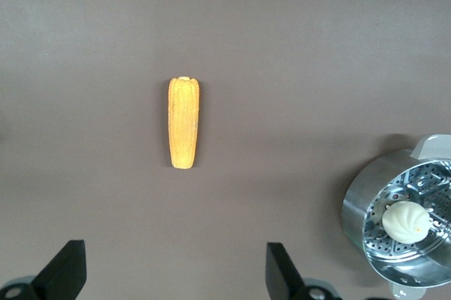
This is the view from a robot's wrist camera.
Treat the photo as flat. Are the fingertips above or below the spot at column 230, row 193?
below
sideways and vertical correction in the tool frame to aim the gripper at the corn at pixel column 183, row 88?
1.0 centimeters left, then 10.0 centimeters up
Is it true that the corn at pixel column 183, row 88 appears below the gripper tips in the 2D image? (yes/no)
no
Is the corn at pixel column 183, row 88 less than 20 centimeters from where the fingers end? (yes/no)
no
